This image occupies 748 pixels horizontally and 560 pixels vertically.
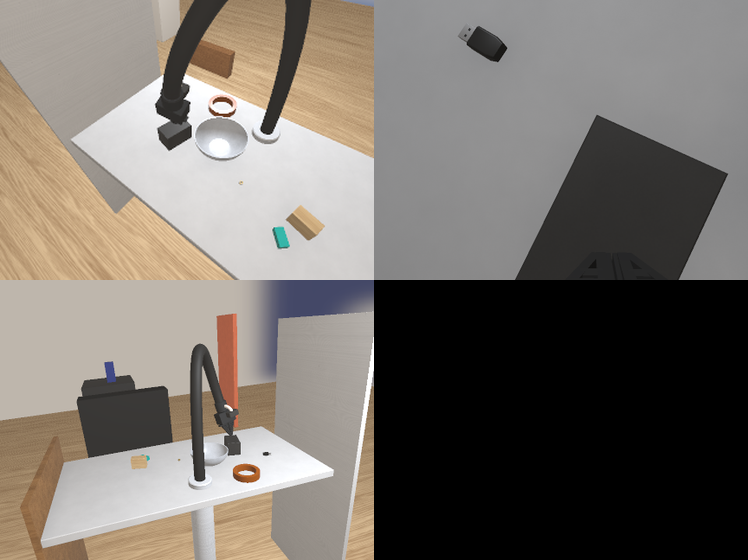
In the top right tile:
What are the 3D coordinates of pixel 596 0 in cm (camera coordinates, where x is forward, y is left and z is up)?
(19.6, -2.5, 9.8)

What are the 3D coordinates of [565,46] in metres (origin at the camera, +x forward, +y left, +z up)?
(0.197, -0.003, 0.065)

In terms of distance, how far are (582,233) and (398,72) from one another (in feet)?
0.656

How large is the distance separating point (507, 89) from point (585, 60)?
0.193 feet

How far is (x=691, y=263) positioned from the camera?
157 mm

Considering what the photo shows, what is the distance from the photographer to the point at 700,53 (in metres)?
0.173

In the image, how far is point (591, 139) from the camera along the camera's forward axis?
0.397ft

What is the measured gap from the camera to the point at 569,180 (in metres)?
0.121

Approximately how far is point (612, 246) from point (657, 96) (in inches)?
4.07

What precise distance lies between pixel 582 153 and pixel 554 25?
0.394 feet

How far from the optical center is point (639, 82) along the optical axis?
0.180 meters

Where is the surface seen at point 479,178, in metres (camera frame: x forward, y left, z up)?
(0.199, 0.056, -0.027)

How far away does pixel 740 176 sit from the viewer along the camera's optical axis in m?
0.157

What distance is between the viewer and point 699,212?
0.106 meters

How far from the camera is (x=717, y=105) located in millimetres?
166

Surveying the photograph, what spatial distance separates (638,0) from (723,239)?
0.160 m

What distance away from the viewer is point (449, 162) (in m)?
0.207
